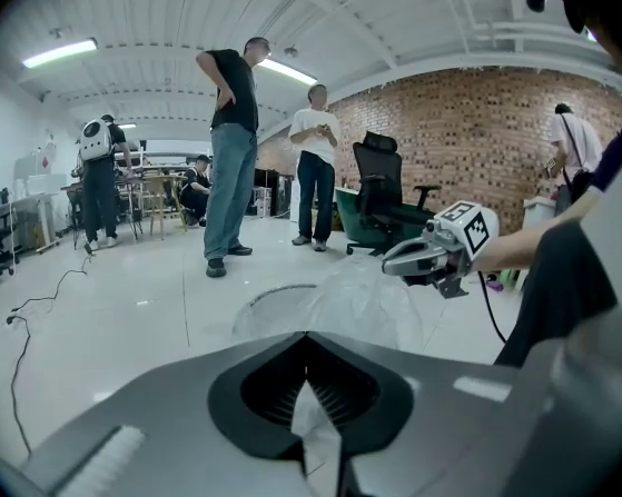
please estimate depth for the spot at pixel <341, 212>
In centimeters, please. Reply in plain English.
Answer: The distance between the lens and the spot at pixel <341, 212> is 218.6 cm.
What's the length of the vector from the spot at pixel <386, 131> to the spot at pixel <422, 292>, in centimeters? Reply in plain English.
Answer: The segment joining the spot at pixel <386, 131> and the spot at pixel <422, 292> has a length of 240.1 cm.
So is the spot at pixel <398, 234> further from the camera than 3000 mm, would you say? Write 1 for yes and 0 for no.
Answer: 0
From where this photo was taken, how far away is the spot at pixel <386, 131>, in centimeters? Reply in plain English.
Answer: Looking through the camera, the spot at pixel <386, 131> is about 211.0 cm away.
